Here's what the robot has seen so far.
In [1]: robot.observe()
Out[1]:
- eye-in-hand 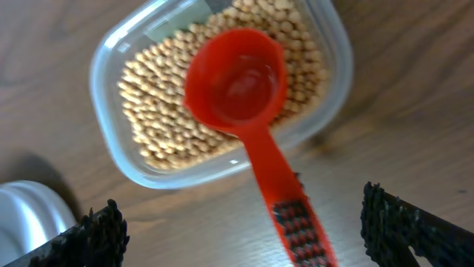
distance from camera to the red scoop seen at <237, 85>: 16.8 centimetres
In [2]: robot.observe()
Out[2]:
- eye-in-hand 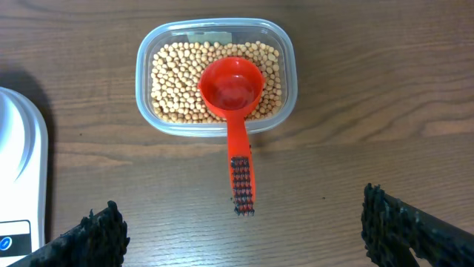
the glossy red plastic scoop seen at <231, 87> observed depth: 26.8 centimetres
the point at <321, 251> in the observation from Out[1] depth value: 11.2 centimetres
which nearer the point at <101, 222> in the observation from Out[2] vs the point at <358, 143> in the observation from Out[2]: the point at <101, 222> in the observation from Out[2]
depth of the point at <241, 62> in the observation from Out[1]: 16.3 centimetres
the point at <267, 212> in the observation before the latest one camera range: 20.4 centimetres
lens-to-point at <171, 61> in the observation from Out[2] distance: 25.9 centimetres
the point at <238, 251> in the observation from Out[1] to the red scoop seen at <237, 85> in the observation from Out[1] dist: 14.3 centimetres
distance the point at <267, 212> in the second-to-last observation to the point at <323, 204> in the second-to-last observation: 4.6 centimetres
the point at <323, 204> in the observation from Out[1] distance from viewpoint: 19.1 centimetres
